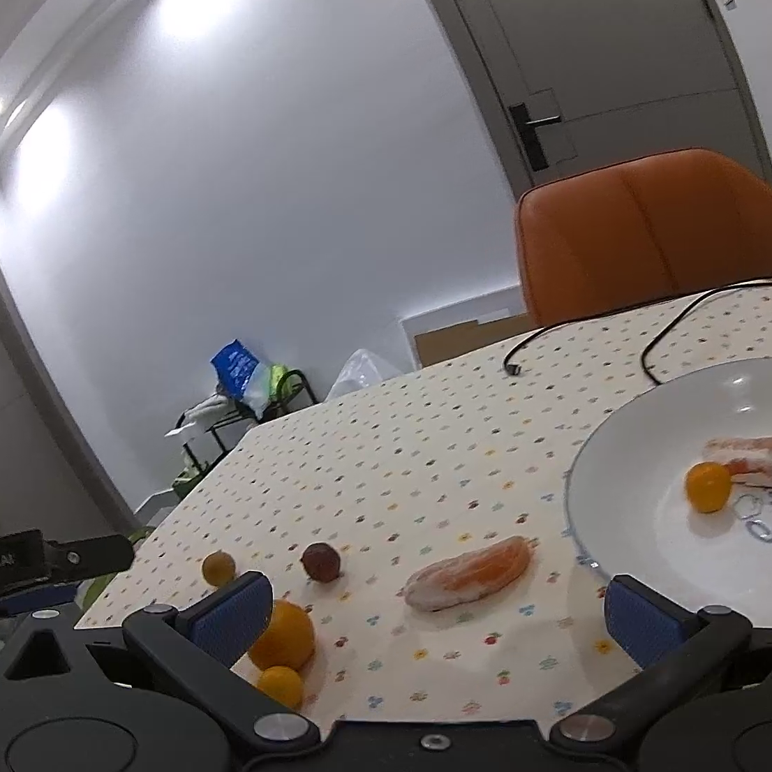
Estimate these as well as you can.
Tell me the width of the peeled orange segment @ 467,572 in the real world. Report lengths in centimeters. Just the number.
2.5

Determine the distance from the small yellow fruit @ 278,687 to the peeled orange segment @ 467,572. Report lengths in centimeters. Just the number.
11.1

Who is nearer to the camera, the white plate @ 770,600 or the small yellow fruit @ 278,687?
white plate

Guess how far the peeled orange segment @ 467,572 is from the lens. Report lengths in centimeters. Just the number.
25.6

